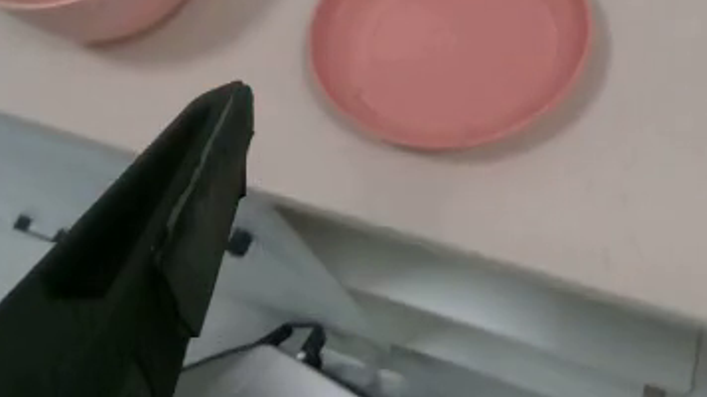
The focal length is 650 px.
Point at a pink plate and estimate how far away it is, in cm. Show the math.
Location: (449, 24)
Opposite edges: (310, 35), (590, 35)
Span in pixels = 590 - 310 = 280 px
True span: about 18.2 cm
Depth = focal length * true span / span in pixels = 650 * 18.2 / 280 = 42.2 cm
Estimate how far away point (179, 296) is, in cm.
9.1
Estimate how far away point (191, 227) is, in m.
0.098
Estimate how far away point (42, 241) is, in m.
1.264
